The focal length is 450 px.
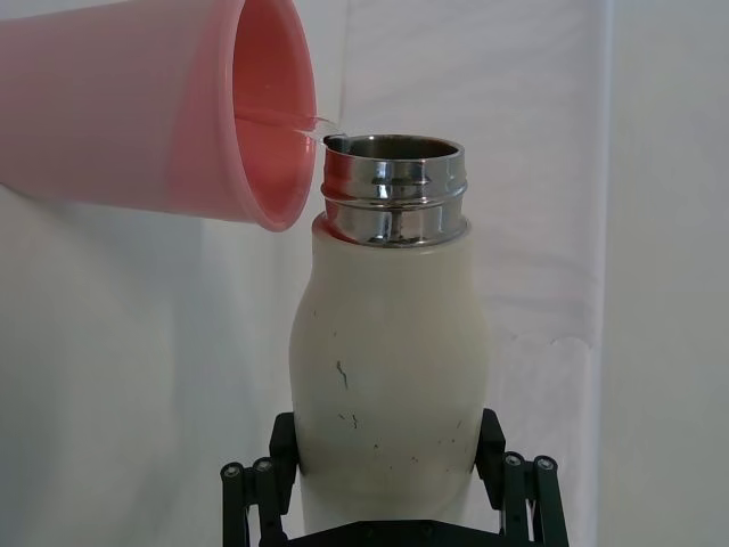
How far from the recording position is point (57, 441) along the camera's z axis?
15.8 centimetres

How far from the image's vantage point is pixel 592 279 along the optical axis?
0.47 m

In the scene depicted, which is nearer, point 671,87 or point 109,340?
point 109,340

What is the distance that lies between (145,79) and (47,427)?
12.4 centimetres

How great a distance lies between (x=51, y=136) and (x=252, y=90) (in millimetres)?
64

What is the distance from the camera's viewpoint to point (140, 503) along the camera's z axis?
0.20 m

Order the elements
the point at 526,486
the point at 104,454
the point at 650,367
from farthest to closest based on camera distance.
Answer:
the point at 650,367 > the point at 104,454 > the point at 526,486

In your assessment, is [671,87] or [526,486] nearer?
[526,486]

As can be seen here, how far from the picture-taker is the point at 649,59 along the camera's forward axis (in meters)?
0.55

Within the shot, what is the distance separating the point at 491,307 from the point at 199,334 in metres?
0.33

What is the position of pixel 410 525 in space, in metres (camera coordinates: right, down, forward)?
(0.012, 0.068, 0.124)

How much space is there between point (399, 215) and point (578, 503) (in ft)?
1.57

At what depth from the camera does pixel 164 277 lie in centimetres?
21.7

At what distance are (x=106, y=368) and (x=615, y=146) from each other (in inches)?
22.99

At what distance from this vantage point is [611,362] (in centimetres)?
53.1

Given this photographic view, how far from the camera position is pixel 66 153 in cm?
12.0

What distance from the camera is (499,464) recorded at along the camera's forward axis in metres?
0.15

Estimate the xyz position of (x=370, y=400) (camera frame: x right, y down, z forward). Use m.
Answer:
(0.001, 0.034, 0.127)

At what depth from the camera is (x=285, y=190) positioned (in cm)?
15.3

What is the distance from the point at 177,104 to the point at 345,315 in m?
0.07

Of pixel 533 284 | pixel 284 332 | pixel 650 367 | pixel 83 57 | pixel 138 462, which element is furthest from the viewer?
pixel 650 367

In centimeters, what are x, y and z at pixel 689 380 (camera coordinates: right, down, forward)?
(37.7, 11.6, 52.0)

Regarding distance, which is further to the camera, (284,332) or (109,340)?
(284,332)
